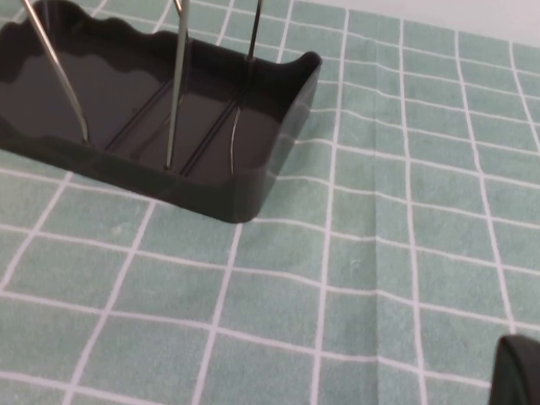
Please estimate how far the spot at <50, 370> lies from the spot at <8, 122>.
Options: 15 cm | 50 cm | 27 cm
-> 15 cm
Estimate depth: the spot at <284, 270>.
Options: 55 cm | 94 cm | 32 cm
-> 32 cm
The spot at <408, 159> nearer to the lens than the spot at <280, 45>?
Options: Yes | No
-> Yes
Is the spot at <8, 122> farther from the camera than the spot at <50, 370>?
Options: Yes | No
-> Yes
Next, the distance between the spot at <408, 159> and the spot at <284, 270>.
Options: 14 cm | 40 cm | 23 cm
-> 14 cm
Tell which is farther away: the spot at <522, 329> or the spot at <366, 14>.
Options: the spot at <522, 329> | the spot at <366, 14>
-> the spot at <366, 14>
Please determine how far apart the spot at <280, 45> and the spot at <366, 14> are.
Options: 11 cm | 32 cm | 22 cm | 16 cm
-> 11 cm
